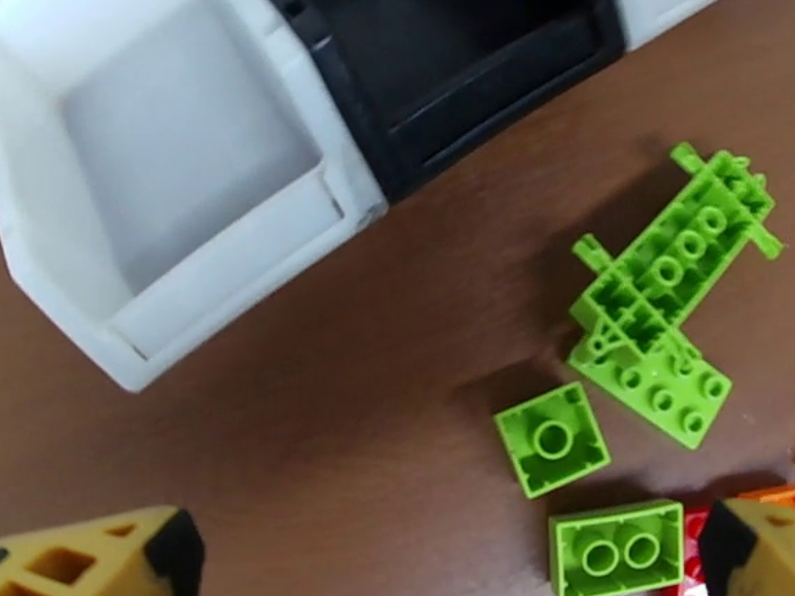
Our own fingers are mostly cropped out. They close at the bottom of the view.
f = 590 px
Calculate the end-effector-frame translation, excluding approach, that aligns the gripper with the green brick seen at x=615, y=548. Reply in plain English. Shift 0.062 meters to the right and 0.087 meters down.
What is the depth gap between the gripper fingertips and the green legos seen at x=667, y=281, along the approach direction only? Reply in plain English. Around 0.113 meters forward.
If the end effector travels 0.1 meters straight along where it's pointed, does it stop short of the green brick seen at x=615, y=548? No
